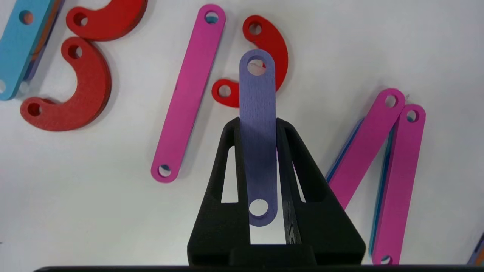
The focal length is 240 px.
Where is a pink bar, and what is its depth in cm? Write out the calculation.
Location: (207, 31)
Edges: (174, 89), (202, 97)
Size in pixels = √((202 - 174)² + (97 - 89)²) = 29 px
Actual size ≈ 2.0 cm
Distance = focal length × actual size / size in pixels = 240 × 2.0 / 29 = 16.6 cm
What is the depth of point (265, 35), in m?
0.176
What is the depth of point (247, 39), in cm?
17.9
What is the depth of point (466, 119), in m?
0.194
